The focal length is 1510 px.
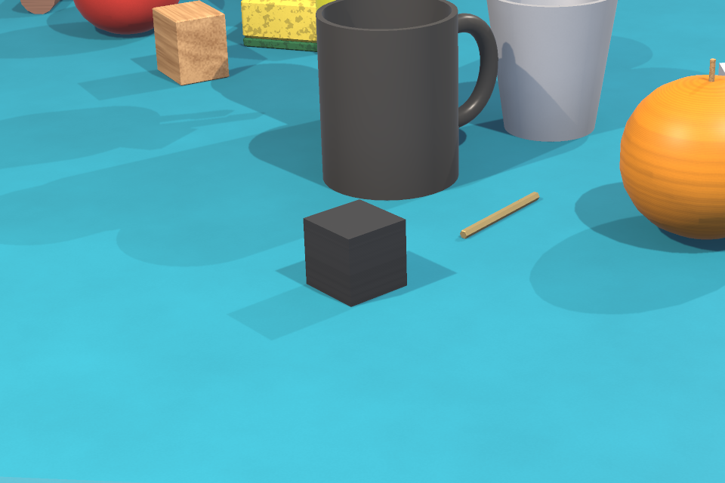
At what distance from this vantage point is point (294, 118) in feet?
2.865

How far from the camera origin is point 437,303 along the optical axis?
2.118 ft

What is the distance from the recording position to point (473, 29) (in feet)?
2.571

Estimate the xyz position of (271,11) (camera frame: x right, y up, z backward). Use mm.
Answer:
(-60, 152, -994)

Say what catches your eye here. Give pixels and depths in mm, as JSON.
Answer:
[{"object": "block", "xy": [190, 42], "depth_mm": 929}, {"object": "cube", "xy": [355, 252], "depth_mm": 637}]

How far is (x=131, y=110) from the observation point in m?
0.896

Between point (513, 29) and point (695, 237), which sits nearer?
point (695, 237)

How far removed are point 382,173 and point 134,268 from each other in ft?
0.449

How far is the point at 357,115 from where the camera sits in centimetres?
74.0

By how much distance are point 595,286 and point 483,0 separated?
0.488m

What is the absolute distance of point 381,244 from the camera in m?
0.645

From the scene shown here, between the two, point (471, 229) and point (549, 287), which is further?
point (471, 229)

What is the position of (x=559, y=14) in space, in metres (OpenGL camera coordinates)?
(0.103, 0.118, -0.786)

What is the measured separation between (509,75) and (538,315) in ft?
0.727

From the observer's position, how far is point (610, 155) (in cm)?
80.4

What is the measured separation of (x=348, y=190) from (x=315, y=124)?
0.113 meters

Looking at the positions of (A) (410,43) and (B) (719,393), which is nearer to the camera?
(B) (719,393)

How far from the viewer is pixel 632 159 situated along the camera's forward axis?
680 mm
